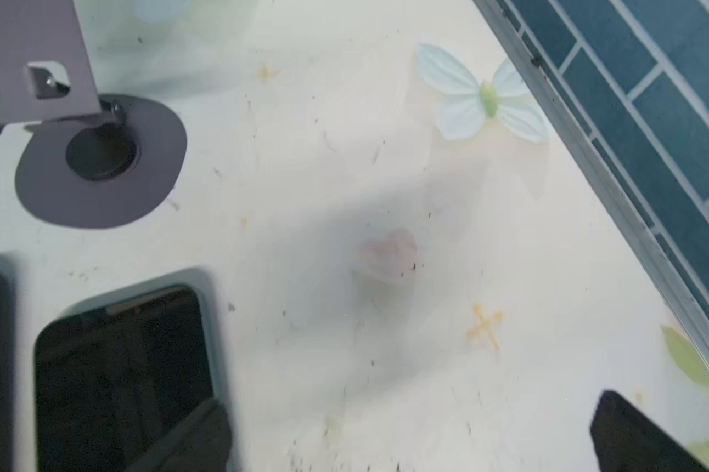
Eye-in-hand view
From the hand's current position, the phone at column 134, row 434 is to the left.
The camera is separated from the phone at column 134, row 434 by 6.6 inches.
In the eye-in-hand camera, the up/down gap between the gripper's aim and the phone at column 134, row 434 is 3.0 inches down.
